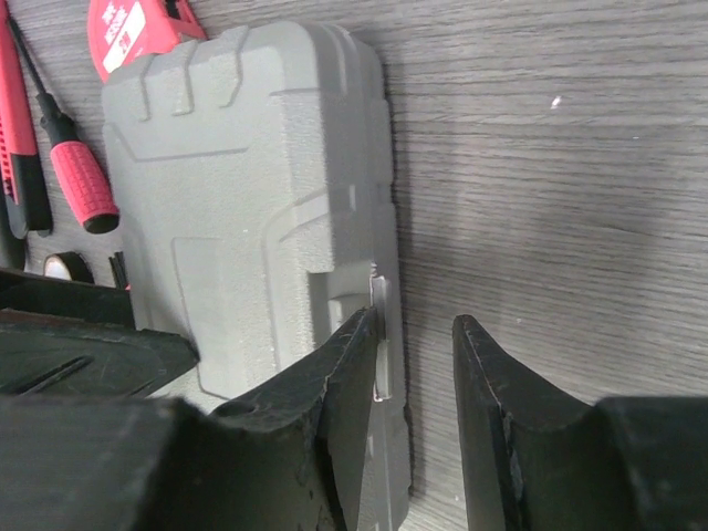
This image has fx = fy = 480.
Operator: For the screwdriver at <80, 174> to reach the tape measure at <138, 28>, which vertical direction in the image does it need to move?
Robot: up
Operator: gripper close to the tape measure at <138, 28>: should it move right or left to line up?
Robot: left
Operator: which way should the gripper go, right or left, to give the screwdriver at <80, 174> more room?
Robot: right
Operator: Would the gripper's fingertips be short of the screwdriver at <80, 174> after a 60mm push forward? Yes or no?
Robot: yes
